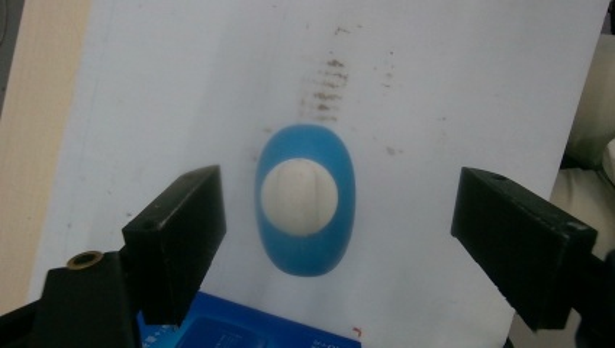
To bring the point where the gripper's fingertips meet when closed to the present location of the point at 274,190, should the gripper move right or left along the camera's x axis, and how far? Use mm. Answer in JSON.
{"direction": "left", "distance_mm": 23}

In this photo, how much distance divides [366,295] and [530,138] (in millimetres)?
223

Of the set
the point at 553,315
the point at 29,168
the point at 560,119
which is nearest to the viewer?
the point at 553,315

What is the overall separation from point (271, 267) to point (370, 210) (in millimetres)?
116

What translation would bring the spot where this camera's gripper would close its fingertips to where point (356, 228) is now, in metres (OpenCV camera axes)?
(0.039, 0.047, 0.204)

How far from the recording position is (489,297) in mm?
312

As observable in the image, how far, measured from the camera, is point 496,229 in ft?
0.274

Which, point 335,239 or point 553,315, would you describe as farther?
point 335,239

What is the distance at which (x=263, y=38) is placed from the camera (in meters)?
0.317

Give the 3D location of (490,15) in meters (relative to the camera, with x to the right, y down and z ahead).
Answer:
(0.177, -0.154, 0.302)

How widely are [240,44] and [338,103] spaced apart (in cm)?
11.7

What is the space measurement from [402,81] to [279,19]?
138mm

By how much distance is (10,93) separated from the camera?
1.168 feet

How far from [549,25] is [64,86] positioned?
0.510 m

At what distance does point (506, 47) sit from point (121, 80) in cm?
39.0

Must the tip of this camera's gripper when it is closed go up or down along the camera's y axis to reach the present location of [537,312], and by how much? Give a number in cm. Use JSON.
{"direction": "down", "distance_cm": 2.4}

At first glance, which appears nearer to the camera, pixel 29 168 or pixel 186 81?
pixel 186 81

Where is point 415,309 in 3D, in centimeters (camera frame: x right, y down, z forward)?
(10.9, 13.7, 31.7)

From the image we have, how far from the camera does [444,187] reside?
0.310 m

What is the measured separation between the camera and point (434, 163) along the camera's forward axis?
0.310m

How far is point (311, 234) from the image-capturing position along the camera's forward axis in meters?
0.134

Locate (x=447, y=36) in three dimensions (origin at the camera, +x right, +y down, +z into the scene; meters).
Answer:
(0.136, -0.134, 0.305)

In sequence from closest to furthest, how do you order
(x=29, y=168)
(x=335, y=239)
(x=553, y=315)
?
(x=553, y=315) → (x=335, y=239) → (x=29, y=168)

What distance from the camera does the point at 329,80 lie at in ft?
1.029

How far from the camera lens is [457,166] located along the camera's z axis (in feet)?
1.013

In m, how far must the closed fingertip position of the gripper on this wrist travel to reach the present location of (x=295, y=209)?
0.019
